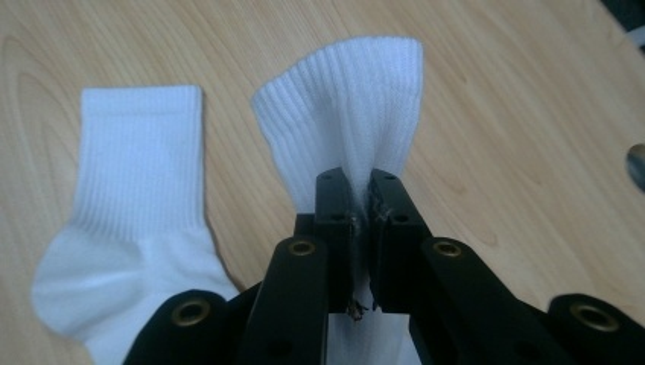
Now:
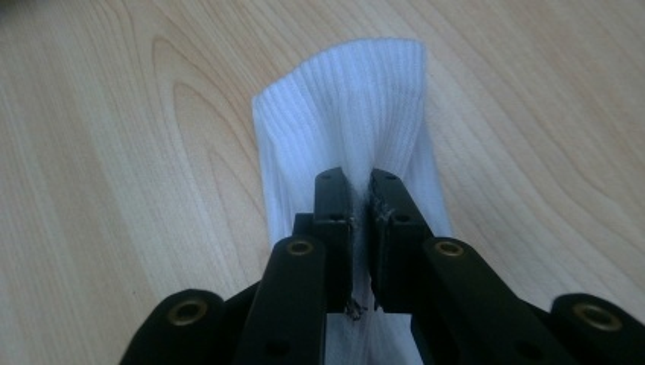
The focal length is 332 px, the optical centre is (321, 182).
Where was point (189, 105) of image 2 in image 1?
[31, 90]
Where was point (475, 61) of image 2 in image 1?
[244, 84]
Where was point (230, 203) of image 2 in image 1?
[55, 160]
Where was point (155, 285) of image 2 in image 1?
out of view
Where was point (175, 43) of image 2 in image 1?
[25, 43]
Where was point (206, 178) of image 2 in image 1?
[38, 143]
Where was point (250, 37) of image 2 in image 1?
[88, 48]
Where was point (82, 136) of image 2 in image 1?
out of view
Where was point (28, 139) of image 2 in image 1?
out of view
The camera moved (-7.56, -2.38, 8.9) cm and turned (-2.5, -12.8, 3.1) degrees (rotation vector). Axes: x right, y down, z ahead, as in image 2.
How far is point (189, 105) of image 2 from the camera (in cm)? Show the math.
Match in image 1: (31, 90)
Lens distortion: small
With the camera's turn undone = (31, 90) rotated by (2.5, 12.8, -3.1) degrees = (136, 101)
Shift in x = 136 − 189 = -53 px
Pixels from centre = 136 − 321 = -185 px
Depth = (focal length × move right − pixels from centre × move ahead) ÷ shift = (332 × (-7.56) − (-185) × 8.9) ÷ (-53) = (-2509.92 − (-1646.5)) ÷ (-53) = -863.42 ÷ (-53) = 16.3 cm
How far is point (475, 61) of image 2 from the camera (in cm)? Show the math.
Match in image 1: (244, 84)
Lens distortion: small
With the camera's turn undone = (244, 84) rotated by (2.5, 12.8, -3.1) degrees = (314, 73)
Shift in x = 314 − 475 = -161 px
Pixels from centre = 314 − 321 = -7 px
Depth = (focal length × move right − pixels from centre × move ahead) ÷ shift = (332 × (-7.56) − (-7) × 8.9) ÷ (-161) = (-2509.92 − (-62.3)) ÷ (-161) = -2447.62 ÷ (-161) = 15.2 cm
